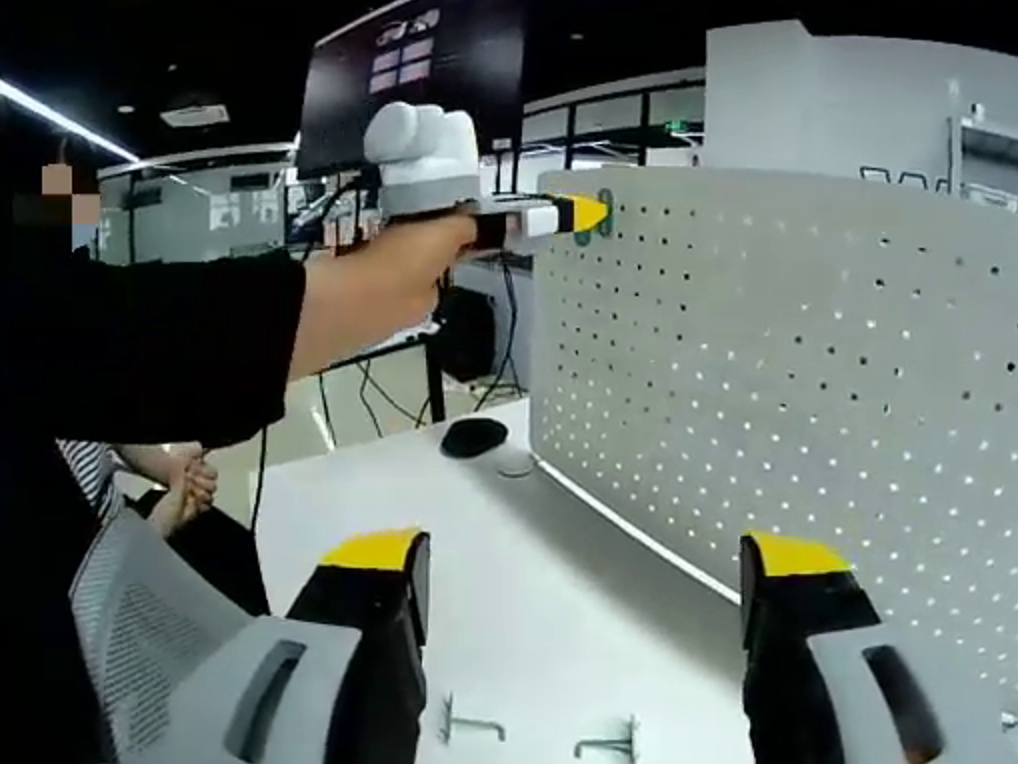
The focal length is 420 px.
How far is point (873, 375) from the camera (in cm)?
22.3
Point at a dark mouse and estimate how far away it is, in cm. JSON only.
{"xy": [471, 437], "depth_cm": 58.5}
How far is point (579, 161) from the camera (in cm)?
452.6
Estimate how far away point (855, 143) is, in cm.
202.2
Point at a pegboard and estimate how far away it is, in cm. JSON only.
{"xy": [935, 387], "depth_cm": 18.8}
